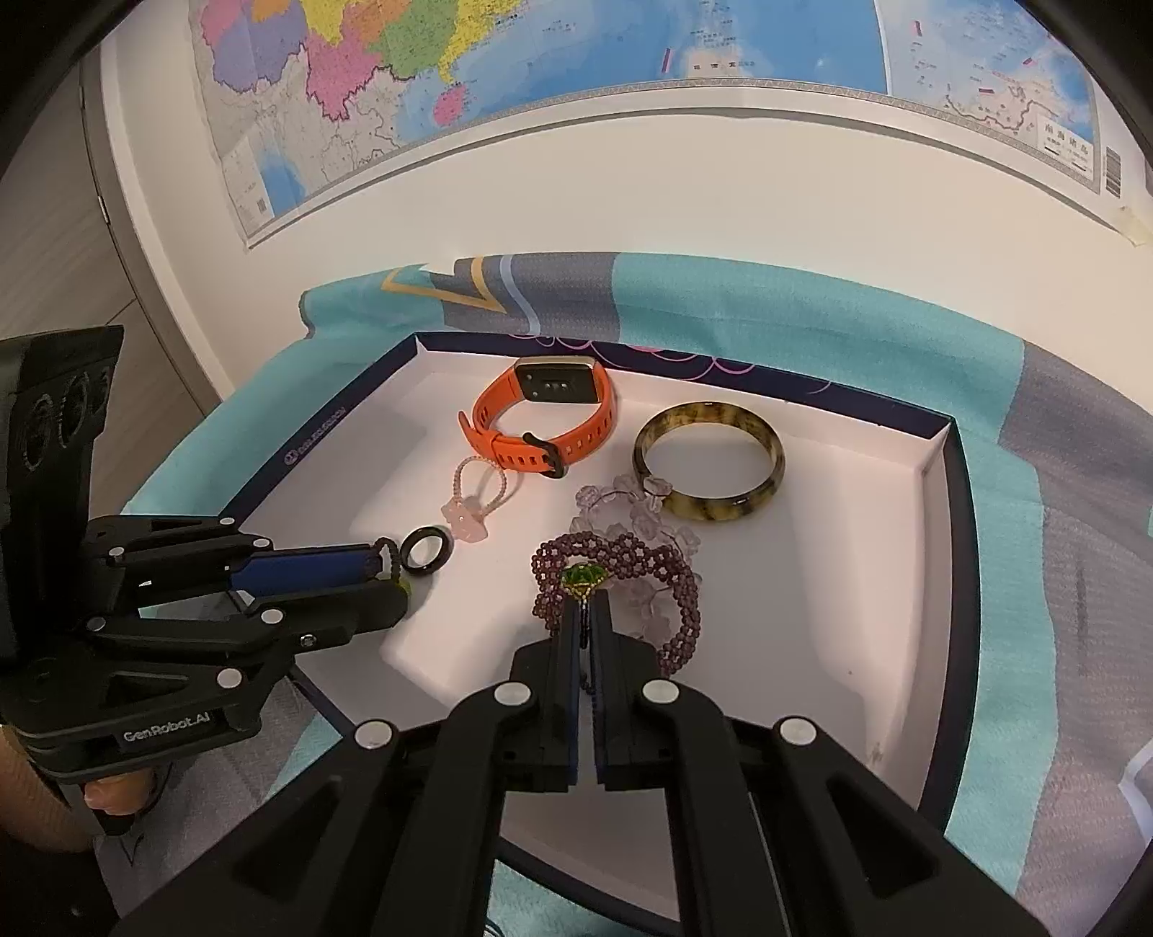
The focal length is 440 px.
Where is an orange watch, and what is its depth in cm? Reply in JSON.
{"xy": [574, 378], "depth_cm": 20.5}
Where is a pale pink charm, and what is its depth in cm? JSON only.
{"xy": [466, 525], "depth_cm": 17.2}
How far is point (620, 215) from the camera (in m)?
0.235
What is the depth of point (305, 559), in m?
0.138
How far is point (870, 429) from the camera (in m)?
0.152
